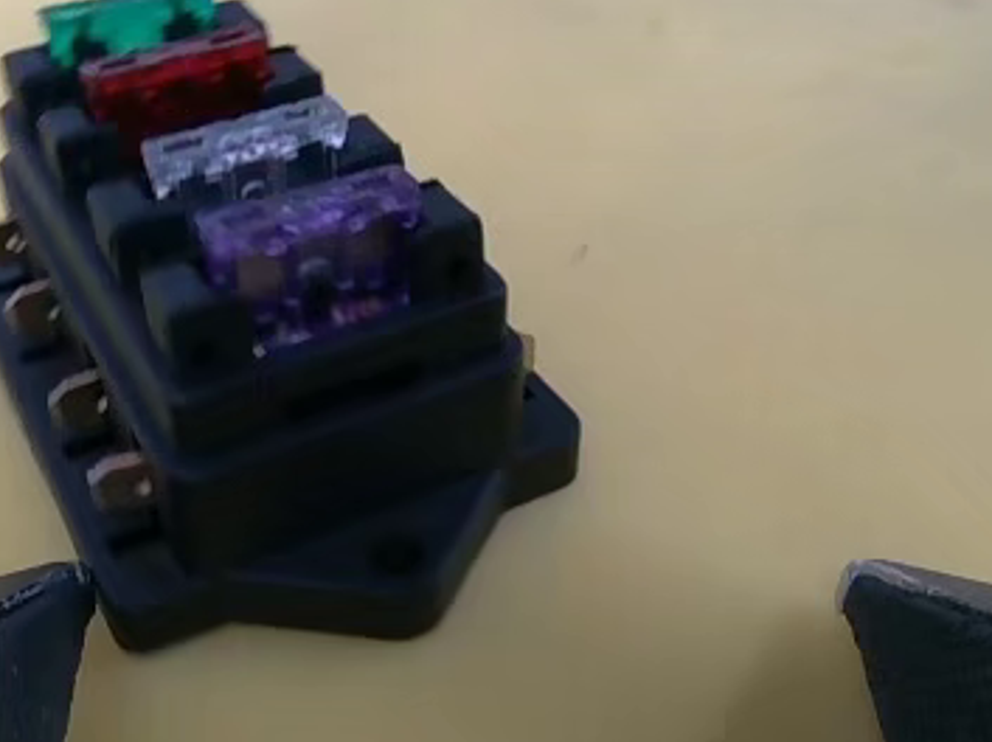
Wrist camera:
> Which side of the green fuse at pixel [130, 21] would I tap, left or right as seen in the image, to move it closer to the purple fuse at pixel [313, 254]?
left
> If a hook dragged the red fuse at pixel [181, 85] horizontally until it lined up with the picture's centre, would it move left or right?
right
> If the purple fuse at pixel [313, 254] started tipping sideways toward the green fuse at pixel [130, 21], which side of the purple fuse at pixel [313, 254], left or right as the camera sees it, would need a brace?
left
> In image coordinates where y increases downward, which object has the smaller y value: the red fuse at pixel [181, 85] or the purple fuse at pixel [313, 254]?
the red fuse
